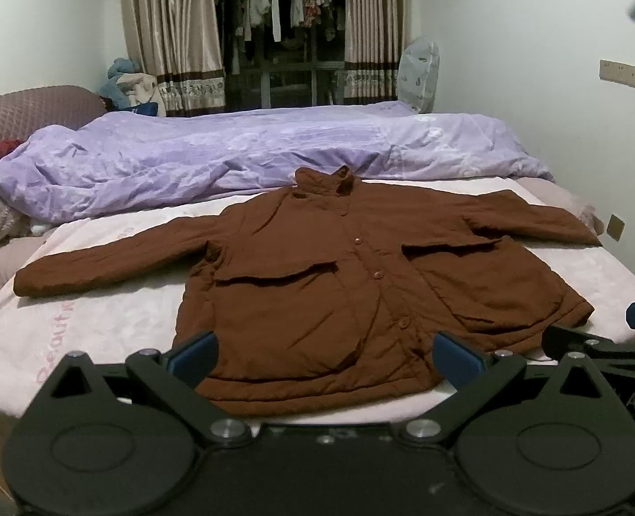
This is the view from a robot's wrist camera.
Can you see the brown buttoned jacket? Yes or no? yes
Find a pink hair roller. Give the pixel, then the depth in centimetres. I don't see the pink hair roller anywhere in the frame.
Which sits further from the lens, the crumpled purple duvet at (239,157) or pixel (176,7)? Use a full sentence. Out of pixel (176,7) and the crumpled purple duvet at (239,157), the one further from the camera is pixel (176,7).
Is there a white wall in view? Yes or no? yes
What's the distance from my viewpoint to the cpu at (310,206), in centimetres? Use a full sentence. I don't see the cpu anywhere in the frame.
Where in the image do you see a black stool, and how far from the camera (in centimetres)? I don't see the black stool anywhere in the frame.
